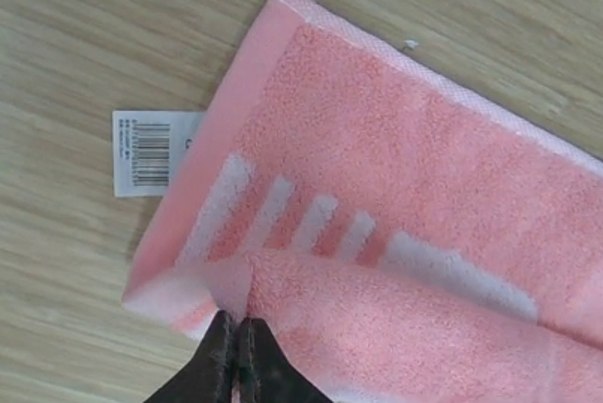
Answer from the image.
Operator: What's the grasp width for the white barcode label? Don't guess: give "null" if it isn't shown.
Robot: About 0.025 m.
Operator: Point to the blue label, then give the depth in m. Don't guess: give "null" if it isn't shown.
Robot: null
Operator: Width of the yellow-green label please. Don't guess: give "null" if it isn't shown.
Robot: null
